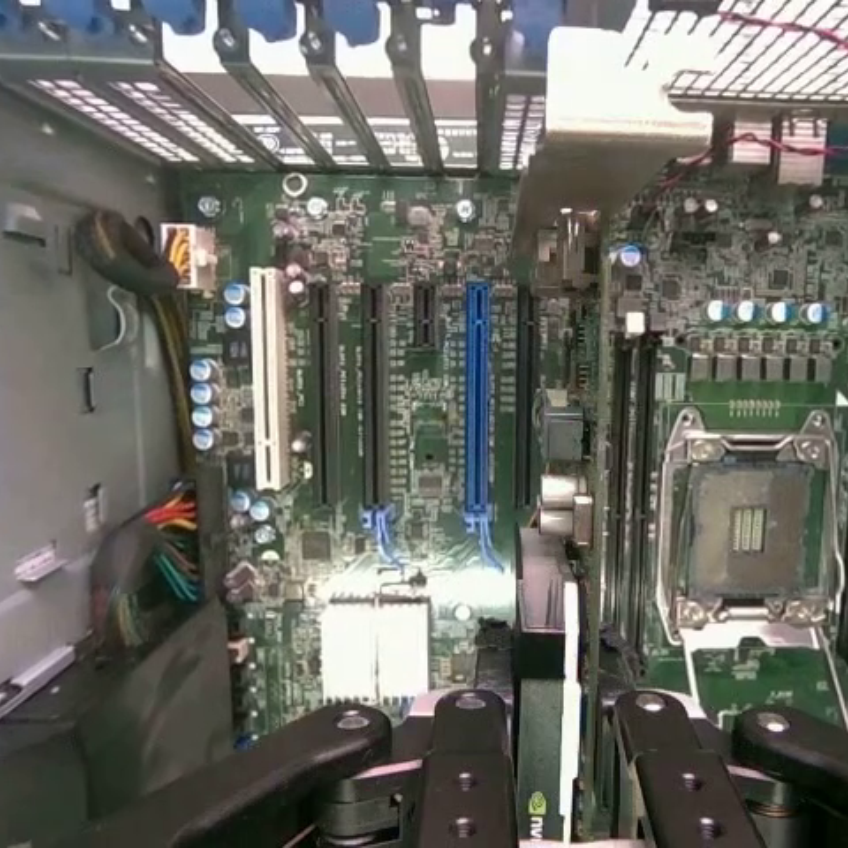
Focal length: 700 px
The real width of the silver processor socket is roughly 3.1 inches.
Given the gpu and the silver processor socket, the farther one from the lens is the silver processor socket.
